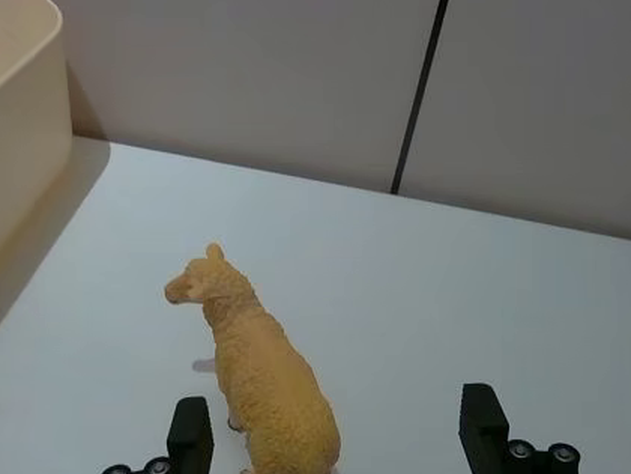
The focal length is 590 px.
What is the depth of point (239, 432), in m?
0.233
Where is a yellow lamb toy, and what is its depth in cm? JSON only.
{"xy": [268, 391], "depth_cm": 18.1}
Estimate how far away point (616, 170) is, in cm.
30.6
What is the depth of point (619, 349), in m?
0.283
